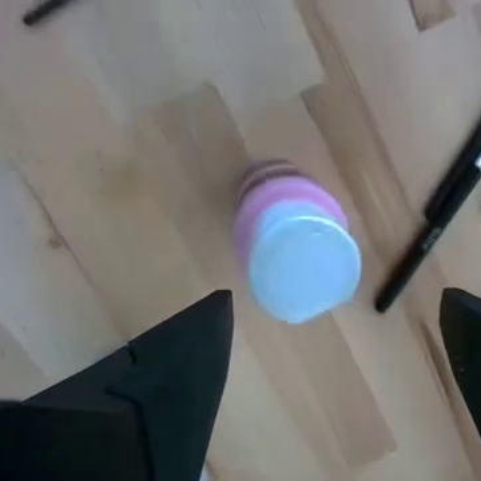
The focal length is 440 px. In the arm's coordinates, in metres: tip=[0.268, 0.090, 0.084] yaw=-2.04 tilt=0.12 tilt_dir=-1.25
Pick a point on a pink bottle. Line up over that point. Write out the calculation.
Pink bottle: pixel (297, 257)
Going straight down, the gripper lands at: (312, 221)
Error right in the image ~ -0.014 m
Error up in the image ~ 0.016 m (measured in the arm's xy plane; from this camera angle, the point appears below the landing spot)
Image right, in the arm's axes = (cos(yaw), sin(yaw)) = (cos(-2.04), sin(-2.04)) = (-0.452, -0.892)
Image up, in the arm's axes = (-sin(yaw), cos(yaw)) = (0.892, -0.452)
Move = error right * image right + error up * image up = -0.014 * (-0.452, -0.892) + 0.016 * (0.892, -0.452) = (0.021, 0.005) m
Goal = tip + move = (0.268, 0.090) + (0.021, 0.005) = (0.289, 0.095) m
Length of the move = sqrt(0.021**2 + 0.005**2) = 0.022 m
Lined up before moving (within 0.02 m)? 0.022 >= 0.02, so no
